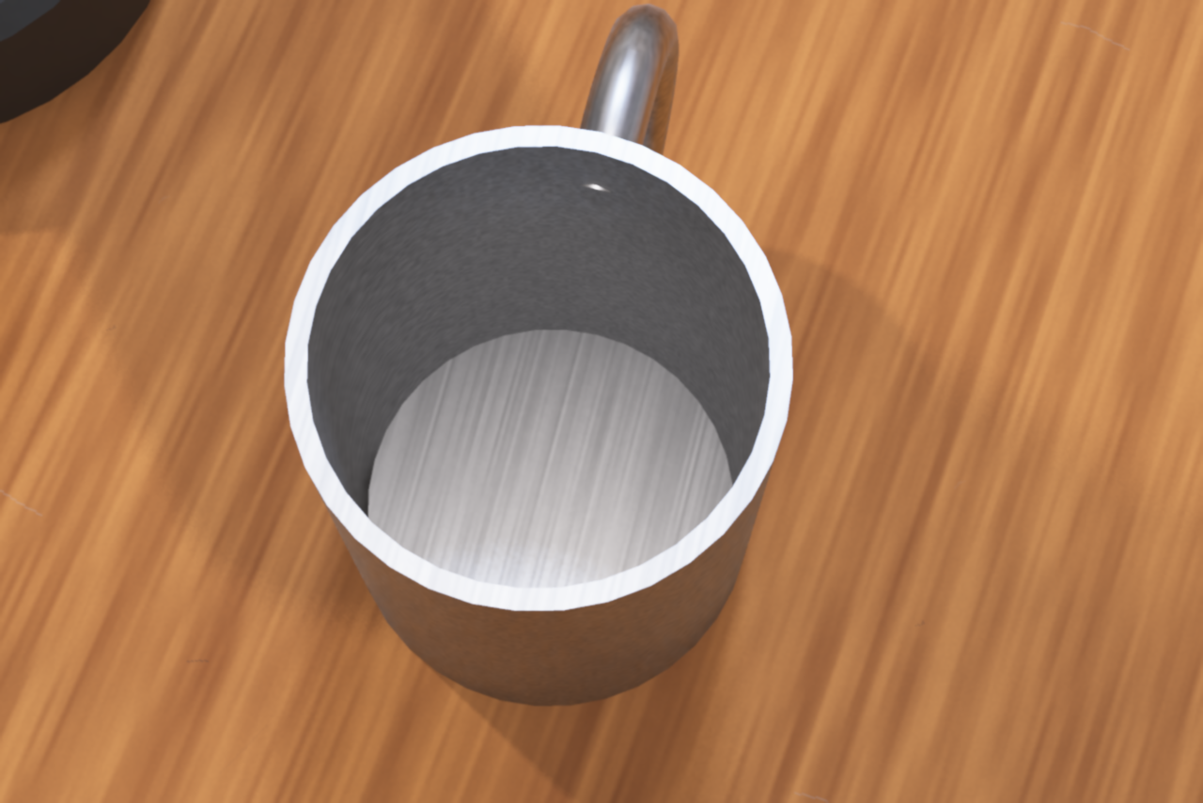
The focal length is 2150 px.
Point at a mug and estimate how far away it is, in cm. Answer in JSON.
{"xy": [545, 392], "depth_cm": 38.0}
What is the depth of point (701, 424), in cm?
37.9
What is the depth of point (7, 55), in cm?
37.5
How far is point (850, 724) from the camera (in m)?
0.368
